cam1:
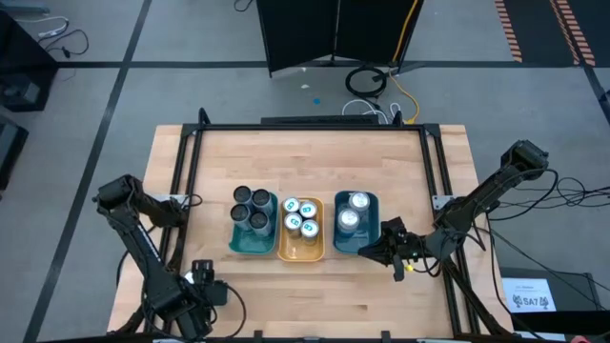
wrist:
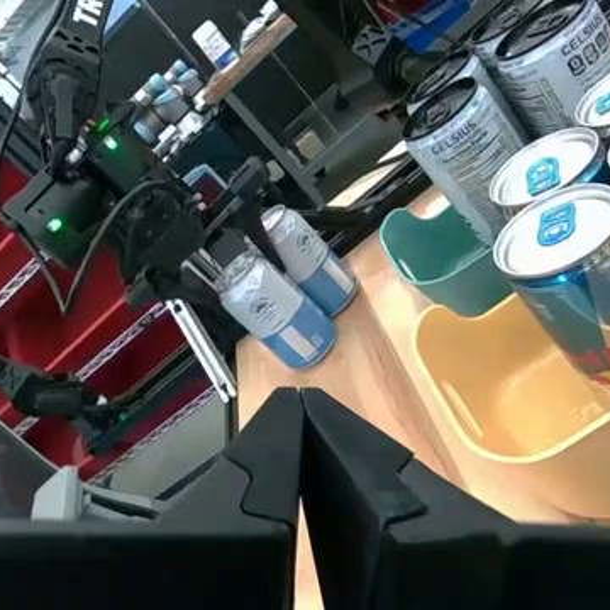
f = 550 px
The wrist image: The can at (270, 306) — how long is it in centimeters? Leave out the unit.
13.0
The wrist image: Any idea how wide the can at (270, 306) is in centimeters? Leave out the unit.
6.3
